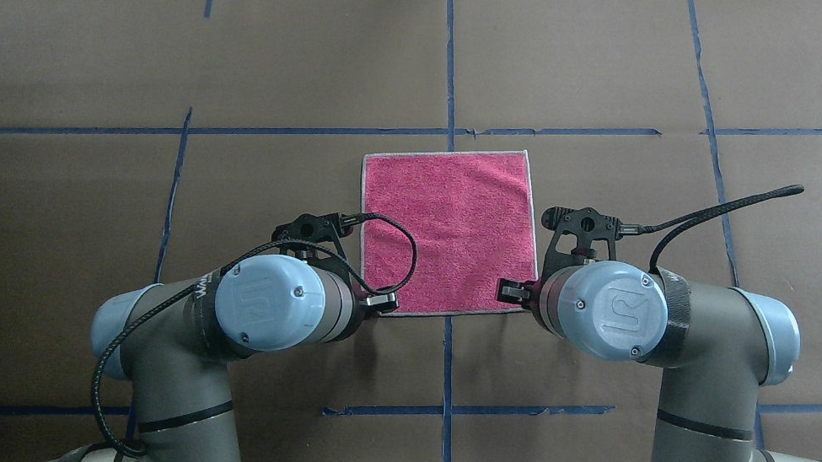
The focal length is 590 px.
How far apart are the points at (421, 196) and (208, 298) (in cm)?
40.8
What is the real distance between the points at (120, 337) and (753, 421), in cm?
51.4
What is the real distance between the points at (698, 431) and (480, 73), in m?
0.629
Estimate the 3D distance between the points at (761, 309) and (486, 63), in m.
0.592
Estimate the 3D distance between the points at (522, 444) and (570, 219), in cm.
31.6
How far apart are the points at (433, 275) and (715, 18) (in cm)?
63.3
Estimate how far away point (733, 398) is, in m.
0.463
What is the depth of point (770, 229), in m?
0.849
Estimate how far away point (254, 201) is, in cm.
85.5
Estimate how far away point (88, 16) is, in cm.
97.2
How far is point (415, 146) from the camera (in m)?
0.890
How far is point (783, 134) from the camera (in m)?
0.898
